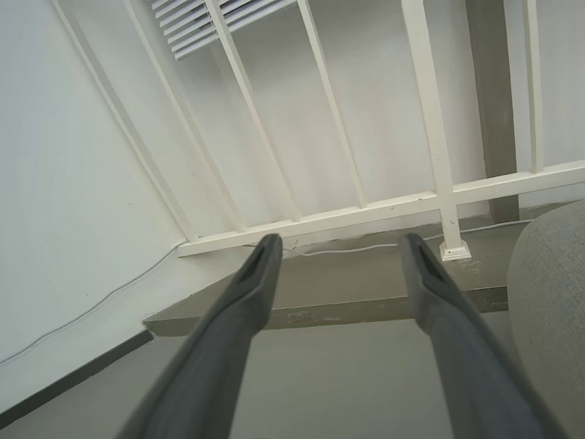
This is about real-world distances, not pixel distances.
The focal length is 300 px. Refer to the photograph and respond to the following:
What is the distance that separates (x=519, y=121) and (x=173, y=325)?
117.6 cm

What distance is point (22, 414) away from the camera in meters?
0.939

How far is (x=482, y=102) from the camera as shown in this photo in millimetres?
716

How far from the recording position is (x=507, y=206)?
77.8 centimetres

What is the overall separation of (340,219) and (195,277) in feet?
1.928

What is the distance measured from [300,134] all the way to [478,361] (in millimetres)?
962

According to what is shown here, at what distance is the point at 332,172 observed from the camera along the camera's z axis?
99.6cm

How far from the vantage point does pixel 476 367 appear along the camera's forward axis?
0.058 metres

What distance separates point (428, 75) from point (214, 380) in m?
0.670

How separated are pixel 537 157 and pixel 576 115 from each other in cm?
26.1

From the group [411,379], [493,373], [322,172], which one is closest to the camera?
[493,373]

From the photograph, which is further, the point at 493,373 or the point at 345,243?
the point at 345,243

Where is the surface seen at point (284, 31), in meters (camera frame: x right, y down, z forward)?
(-0.021, -0.535, 0.848)

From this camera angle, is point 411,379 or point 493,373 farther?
point 411,379

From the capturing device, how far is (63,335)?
954 millimetres

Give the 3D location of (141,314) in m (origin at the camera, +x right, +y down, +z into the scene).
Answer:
(-0.492, 0.311, 1.037)

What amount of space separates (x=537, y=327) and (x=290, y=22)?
2.963ft

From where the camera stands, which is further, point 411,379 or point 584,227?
point 411,379

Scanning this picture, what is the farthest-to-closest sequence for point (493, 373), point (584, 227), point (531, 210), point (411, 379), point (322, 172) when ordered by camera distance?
point (322, 172), point (531, 210), point (411, 379), point (584, 227), point (493, 373)

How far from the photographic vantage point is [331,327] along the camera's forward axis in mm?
777

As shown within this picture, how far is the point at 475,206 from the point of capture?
34.54 inches

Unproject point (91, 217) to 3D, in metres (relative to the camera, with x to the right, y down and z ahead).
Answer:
(-0.570, -0.004, 0.916)

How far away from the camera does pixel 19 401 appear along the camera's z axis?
36.70 inches
